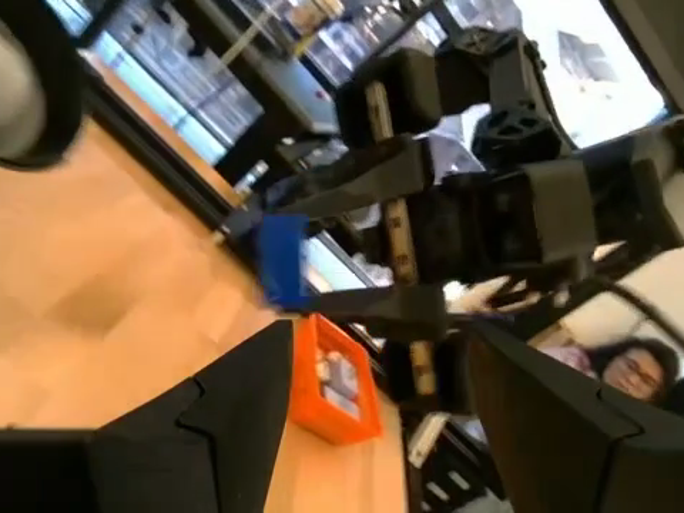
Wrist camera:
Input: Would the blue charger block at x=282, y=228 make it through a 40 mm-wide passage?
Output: Yes.
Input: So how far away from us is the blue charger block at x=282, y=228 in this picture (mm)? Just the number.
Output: 178
